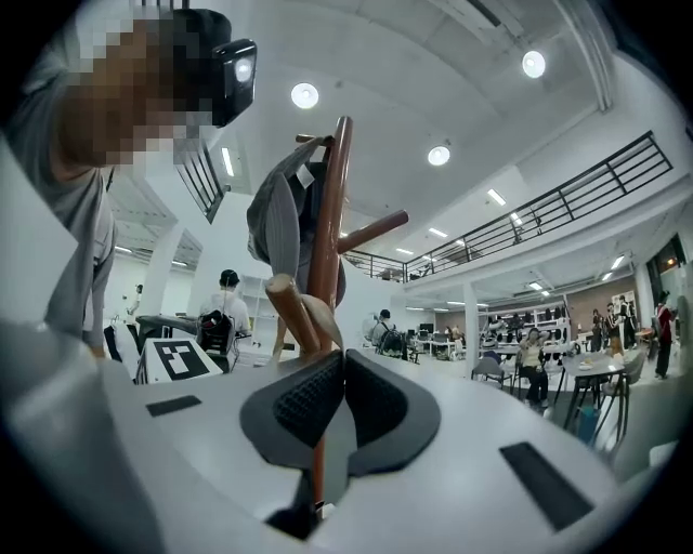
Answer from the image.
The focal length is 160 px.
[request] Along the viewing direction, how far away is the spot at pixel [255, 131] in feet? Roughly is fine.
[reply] 9 ft.
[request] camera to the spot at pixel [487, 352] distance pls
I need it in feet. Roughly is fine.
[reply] 7 ft.
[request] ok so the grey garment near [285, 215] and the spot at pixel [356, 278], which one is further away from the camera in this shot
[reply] The spot at pixel [356, 278].
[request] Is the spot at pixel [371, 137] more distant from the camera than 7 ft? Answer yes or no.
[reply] Yes.
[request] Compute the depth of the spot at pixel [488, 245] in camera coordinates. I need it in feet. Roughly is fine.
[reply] 12 ft.
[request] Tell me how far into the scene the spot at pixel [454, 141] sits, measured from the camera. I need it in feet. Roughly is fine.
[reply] 10 ft.
